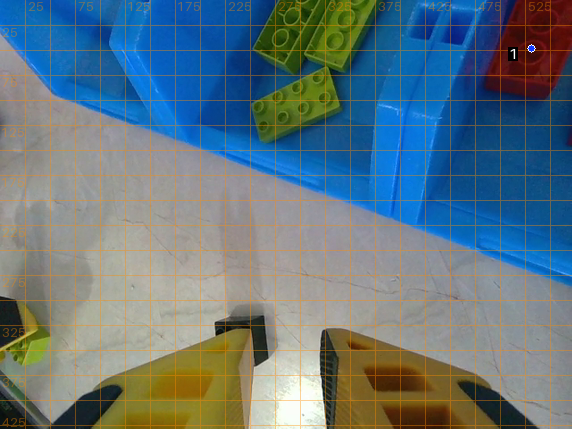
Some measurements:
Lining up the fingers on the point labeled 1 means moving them 5.1 in right and 2.8 in up.
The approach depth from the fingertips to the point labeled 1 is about 5.4 in.
